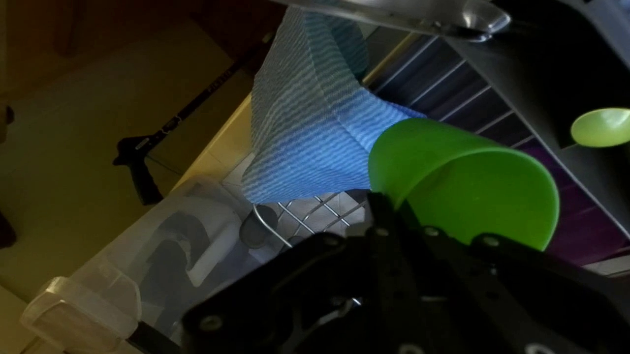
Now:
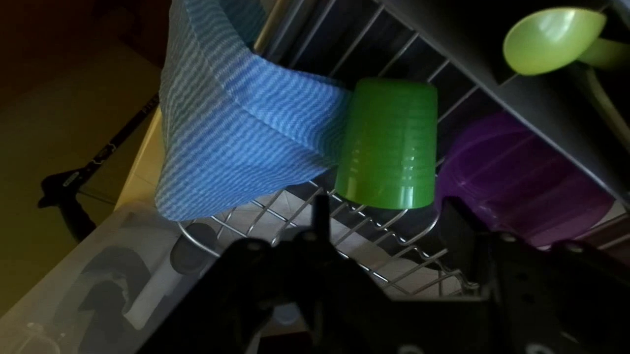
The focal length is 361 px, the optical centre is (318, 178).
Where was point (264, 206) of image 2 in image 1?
[321, 201]
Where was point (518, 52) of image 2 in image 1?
[581, 130]
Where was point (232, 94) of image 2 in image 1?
[336, 113]
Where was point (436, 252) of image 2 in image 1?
hidden
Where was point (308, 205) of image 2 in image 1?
[361, 207]
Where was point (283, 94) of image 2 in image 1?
[377, 120]
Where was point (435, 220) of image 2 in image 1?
hidden
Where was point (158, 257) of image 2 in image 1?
[217, 227]
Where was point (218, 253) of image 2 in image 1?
[280, 235]
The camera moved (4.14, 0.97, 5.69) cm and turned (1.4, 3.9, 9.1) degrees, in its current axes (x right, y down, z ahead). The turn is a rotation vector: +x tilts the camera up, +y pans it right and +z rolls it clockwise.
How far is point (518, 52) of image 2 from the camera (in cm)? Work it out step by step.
Match in image 1: (581, 130)
Lens distortion: small
Corrected for the turn = (581, 130) rotated by (-1.4, -3.9, -9.1) degrees = (535, 104)
Disparity in y = 104 - 52 = 52 px
Pixels from centre = 104 - 178 = -74 px
Depth = (focal length * move down - pixels from centre * move ahead) / disparity = (361 * 0.97 - (-74) * 5.69) / 52 = (350.17 - (-421.06)) / 52 = 771.23 / 52 = 14.8 cm
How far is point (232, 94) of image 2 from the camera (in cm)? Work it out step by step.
Match in image 1: (336, 113)
Lens distortion: small
Corrected for the turn = (336, 113) rotated by (-1.4, -3.9, -9.1) degrees = (302, 122)
Disparity in x = 302 - 232 = 70 px
Pixels from centre = 302 - 318 = -16 px
Depth = (focal length * move right - pixels from centre * move ahead) / disparity = (361 * 4.14 - (-16) * 5.69) / 70 = (1494.54 - (-91.04)) / 70 = 1585.58 / 70 = 22.7 cm
